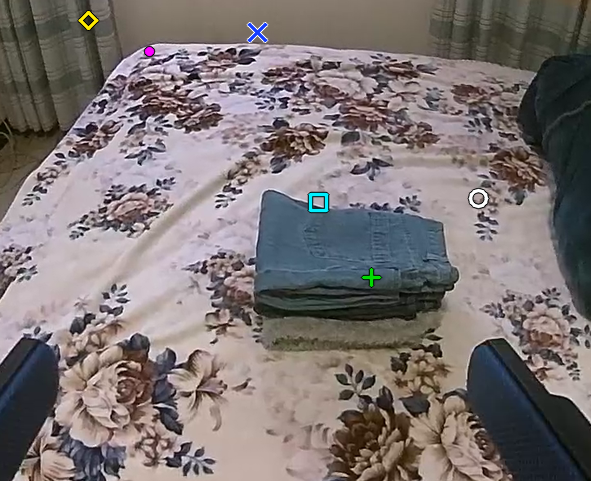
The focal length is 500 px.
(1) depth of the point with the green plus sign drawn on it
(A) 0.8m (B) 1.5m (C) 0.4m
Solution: (A) 0.8m
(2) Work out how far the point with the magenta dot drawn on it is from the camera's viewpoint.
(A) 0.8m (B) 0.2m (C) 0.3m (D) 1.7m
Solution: (D) 1.7m
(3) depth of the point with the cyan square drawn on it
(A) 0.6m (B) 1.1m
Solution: (B) 1.1m
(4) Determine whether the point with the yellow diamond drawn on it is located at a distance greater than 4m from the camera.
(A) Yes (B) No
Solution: (B) No
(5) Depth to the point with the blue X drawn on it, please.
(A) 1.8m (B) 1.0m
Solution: (A) 1.8m
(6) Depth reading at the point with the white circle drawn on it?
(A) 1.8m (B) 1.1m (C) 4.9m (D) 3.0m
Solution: (B) 1.1m
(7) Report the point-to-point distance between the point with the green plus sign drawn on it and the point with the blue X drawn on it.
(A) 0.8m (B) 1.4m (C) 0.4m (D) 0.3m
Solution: (B) 1.4m
